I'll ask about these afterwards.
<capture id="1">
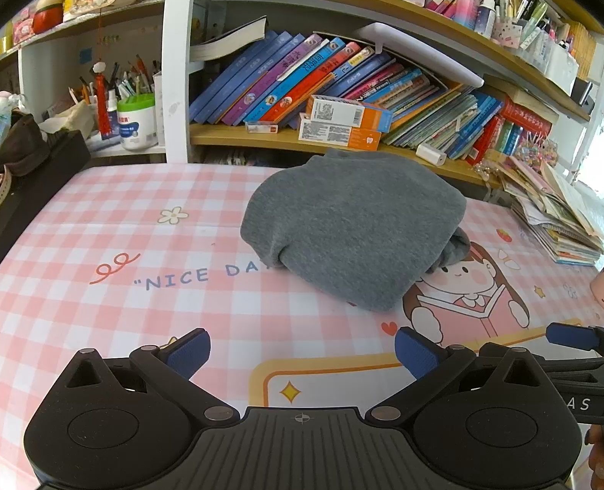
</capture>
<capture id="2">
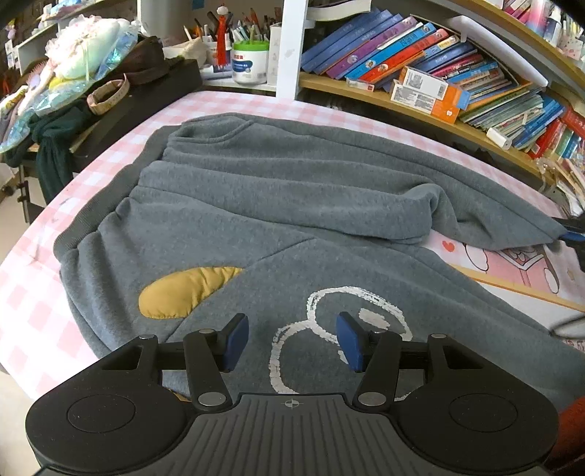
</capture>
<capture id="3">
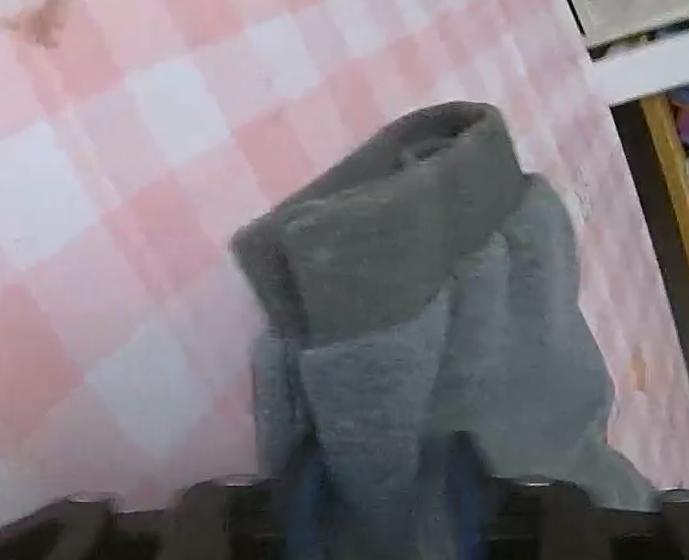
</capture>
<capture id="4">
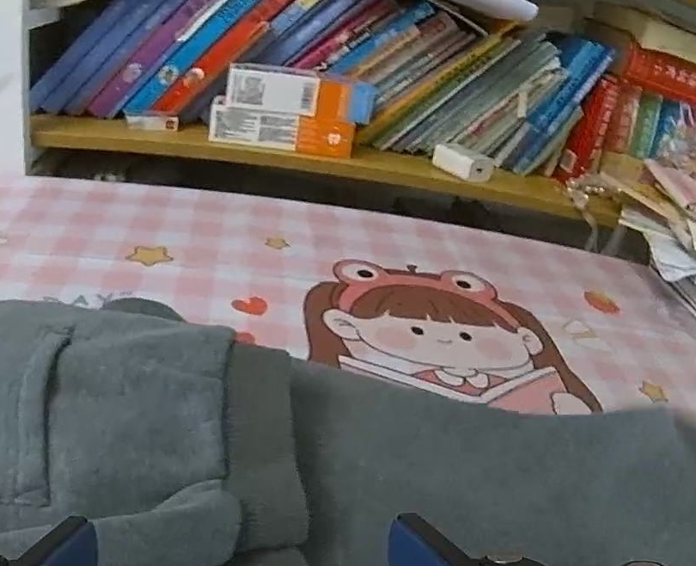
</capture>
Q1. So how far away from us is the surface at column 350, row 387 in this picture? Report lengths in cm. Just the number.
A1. 32.4

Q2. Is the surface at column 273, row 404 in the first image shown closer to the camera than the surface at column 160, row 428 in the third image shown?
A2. Nope

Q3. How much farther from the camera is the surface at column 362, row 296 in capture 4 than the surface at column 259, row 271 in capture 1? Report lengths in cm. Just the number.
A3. 20.0

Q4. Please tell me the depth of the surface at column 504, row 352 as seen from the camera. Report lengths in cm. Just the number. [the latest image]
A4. 44.9

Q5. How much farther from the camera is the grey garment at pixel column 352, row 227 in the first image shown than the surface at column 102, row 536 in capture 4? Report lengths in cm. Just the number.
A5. 4.2

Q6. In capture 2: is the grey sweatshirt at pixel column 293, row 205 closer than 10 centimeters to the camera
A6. Nope

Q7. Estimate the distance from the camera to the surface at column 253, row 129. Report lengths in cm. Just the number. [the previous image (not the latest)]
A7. 19.0

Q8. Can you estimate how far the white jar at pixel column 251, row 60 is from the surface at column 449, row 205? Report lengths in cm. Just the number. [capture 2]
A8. 49.1

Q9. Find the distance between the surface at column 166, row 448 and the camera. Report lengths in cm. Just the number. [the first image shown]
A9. 4.2

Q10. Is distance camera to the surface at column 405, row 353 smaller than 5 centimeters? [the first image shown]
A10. Nope

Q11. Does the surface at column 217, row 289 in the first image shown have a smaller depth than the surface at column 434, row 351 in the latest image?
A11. Yep

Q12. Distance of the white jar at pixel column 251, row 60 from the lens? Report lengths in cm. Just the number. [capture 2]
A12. 47.3

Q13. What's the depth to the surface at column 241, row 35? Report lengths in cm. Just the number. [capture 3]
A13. 19.3

